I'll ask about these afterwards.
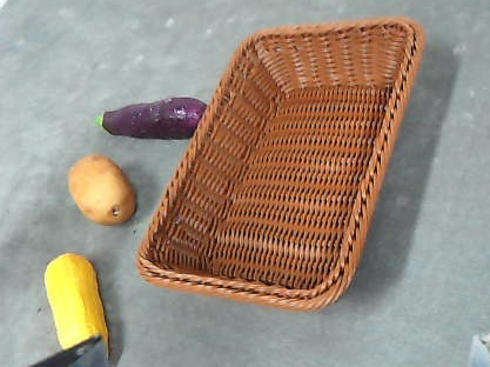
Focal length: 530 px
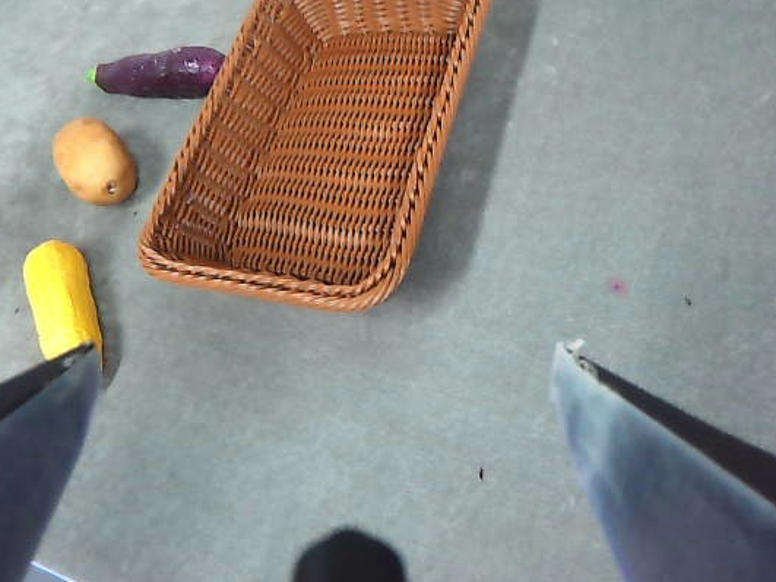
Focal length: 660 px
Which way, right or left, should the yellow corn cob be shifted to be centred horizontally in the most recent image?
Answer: right
